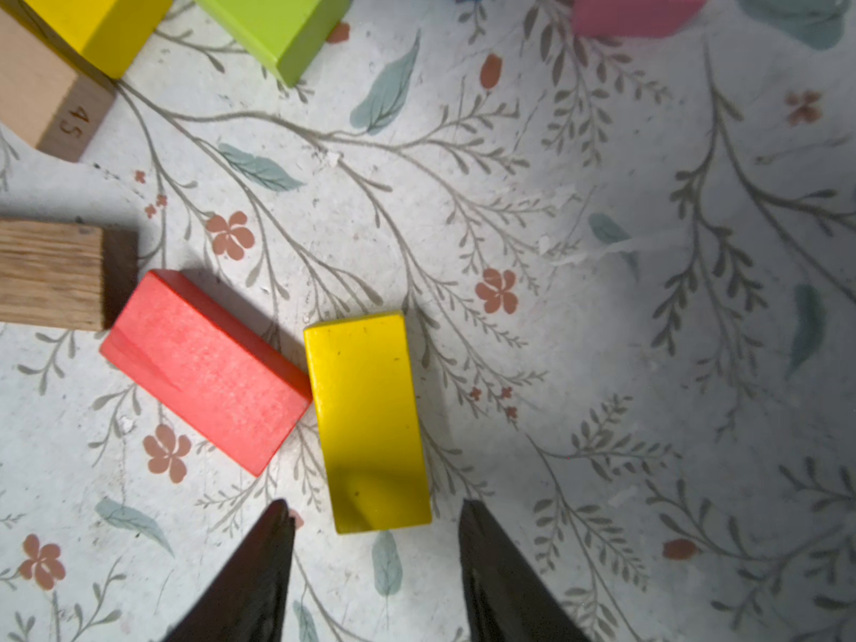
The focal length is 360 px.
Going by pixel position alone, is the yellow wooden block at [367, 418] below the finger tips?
No.

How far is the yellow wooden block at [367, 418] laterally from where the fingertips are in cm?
0.4 cm to the left.

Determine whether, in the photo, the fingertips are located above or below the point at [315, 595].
Above.

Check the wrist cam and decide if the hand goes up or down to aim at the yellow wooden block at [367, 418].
Up.

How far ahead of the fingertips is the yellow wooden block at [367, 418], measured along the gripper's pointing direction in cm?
~2.0 cm.

